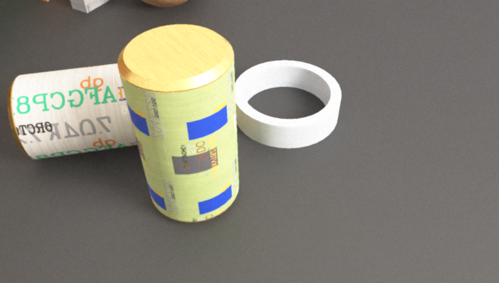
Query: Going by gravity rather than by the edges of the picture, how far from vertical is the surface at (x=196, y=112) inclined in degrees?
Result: 0°
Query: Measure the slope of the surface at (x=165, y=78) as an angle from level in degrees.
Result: 3°
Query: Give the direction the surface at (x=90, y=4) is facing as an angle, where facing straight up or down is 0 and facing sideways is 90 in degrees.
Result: 90°
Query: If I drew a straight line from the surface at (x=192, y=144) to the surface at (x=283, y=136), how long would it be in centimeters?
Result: 12 cm
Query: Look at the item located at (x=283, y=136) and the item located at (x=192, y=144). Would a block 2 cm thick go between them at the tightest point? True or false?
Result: true
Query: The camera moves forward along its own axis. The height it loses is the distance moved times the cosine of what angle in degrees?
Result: 46°
